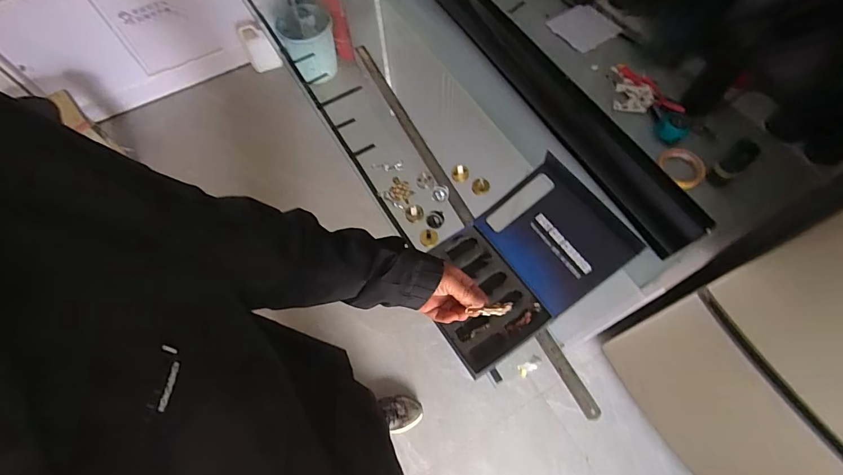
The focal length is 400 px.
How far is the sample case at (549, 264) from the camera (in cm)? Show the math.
Edge pixels: (439, 330), (598, 198)
True size ≈ 38.4 cm
Size in pixels = √((598 - 439)² + (330 - 198)²) = 207 px
Distance = focal length · true size / size in pixels = 400 · 38.4 / 207 = 74.2 cm
